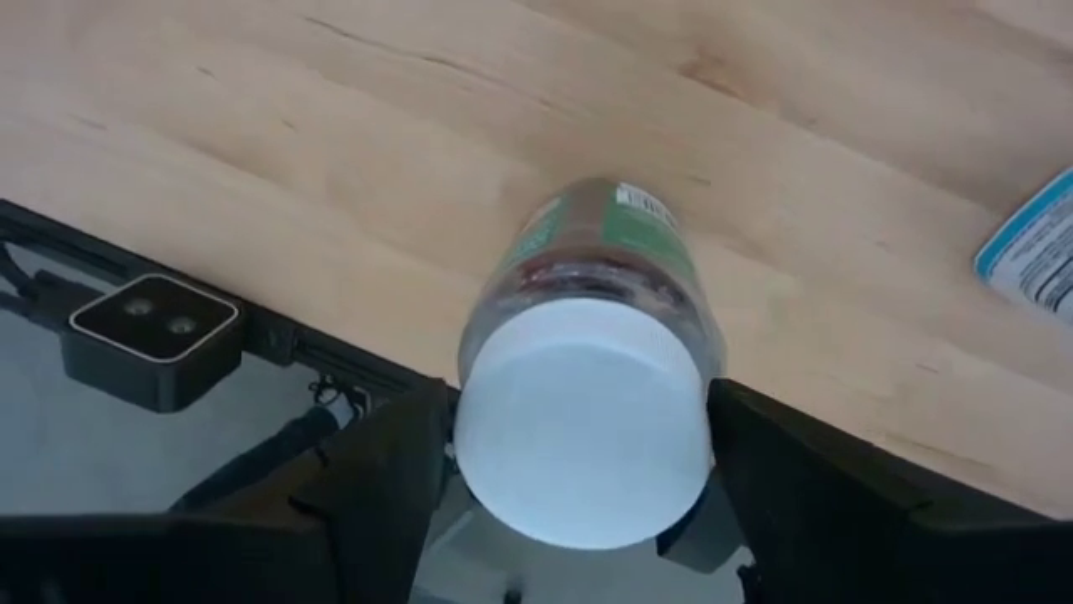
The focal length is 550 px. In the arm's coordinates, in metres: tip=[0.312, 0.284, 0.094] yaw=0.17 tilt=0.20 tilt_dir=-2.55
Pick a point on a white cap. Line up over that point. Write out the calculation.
White cap: pixel (582, 438)
Going straight down, the gripper lands at: (584, 398)
Error right in the picture ≈ 0.001 m
Error up in the picture ≈ 0.003 m
Picture right, in the arm's axes = (cos(yaw), sin(yaw)) = (cos(0.17), sin(0.17)) = (0.986, 0.169)
Picture up, in the arm's axes = (-sin(yaw), cos(yaw)) = (-0.169, 0.986)
Move = error right × picture right + error up × picture up = 0.001 × (0.986, 0.169) + 0.003 × (-0.169, 0.986) = (0.000, 0.003) m
Target = tip + move = (0.312, 0.284) + (0.000, 0.003) = (0.312, 0.287) m
Distance to move = √(0.000² + 0.003²) = 0.003 m
Lined up before moving (within 0.02 m)? 0.003 < 0.02, so yes
